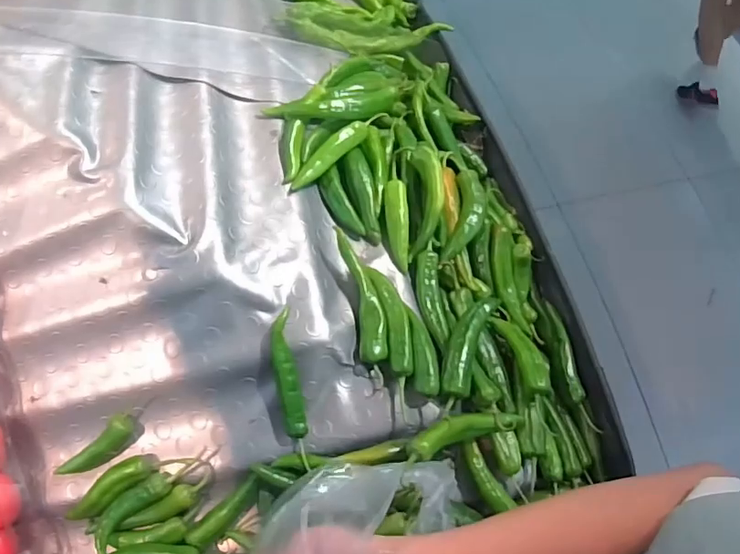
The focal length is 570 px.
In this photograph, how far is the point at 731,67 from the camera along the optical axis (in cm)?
212.3

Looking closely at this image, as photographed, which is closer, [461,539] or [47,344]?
[461,539]

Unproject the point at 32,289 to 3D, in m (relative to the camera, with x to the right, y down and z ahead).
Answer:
(-0.392, 0.007, 0.569)

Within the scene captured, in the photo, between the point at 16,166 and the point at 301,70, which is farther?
the point at 301,70

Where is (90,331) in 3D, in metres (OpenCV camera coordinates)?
(-0.311, 0.056, 0.569)

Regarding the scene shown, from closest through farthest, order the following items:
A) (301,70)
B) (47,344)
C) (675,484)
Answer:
(675,484) → (47,344) → (301,70)

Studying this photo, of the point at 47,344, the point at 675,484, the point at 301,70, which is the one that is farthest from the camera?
the point at 301,70

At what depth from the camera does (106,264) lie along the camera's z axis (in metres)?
0.578

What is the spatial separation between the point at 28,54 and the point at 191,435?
1.732ft

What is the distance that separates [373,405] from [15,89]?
58.2 centimetres

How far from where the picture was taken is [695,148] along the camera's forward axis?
2.000 meters

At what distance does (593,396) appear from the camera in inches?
26.09

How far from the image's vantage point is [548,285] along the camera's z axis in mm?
731

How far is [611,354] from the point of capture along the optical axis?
1685mm

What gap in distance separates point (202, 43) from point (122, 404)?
509mm

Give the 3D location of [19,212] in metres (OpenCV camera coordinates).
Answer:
(-0.412, -0.084, 0.569)

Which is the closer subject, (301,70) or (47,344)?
(47,344)

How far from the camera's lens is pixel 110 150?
593mm

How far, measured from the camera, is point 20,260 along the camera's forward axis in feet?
1.862

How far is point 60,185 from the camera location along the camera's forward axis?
0.575m

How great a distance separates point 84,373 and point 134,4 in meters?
0.567

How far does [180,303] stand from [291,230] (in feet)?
0.508

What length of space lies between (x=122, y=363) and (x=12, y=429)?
0.180 m
